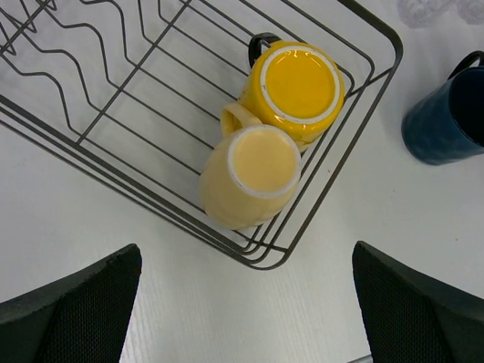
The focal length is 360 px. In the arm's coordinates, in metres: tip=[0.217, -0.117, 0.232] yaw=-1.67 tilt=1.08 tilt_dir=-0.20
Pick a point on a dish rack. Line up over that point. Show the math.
Dish rack: at (116, 77)
Going straight down, the gripper lands at: (203, 265)
Offset right in the image: about -0.097 m
Offset up in the image: about 0.191 m
Image right, in the arm's axes = (cos(yaw), sin(yaw)) = (cos(-1.67), sin(-1.67)) = (-0.099, -0.995)
Image up, in the arm's axes = (-sin(yaw), cos(yaw)) = (0.995, -0.099)
Move = offset right * image right + offset up * image up = -0.097 * (-0.099, -0.995) + 0.191 * (0.995, -0.099) = (0.200, 0.078) m
Target = tip + move = (0.217, -0.117) + (0.200, 0.078) = (0.417, -0.039) m
Distance to move = sqrt(0.200^2 + 0.078^2) = 0.215 m
Lined up to begin with (within 0.02 m)? 0.215 >= 0.02, so no
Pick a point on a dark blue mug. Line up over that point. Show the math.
Dark blue mug: at (470, 117)
Going straight down, the gripper lands at: (203, 265)
Offset right in the image: about 0.305 m
Offset up in the image: about 0.172 m
Image right, in the arm's axes = (cos(yaw), sin(yaw)) = (cos(-1.67), sin(-1.67)) = (-0.099, -0.995)
Image up, in the arm's axes = (-sin(yaw), cos(yaw)) = (0.995, -0.099)
Move = offset right * image right + offset up * image up = 0.305 * (-0.099, -0.995) + 0.172 * (0.995, -0.099) = (0.141, -0.321) m
Target = tip + move = (0.217, -0.117) + (0.141, -0.321) = (0.358, -0.438) m
Distance to move = sqrt(0.141^2 + (-0.321)^2) = 0.351 m
Lined up to begin with (within 0.02 m)? 0.351 >= 0.02, so no
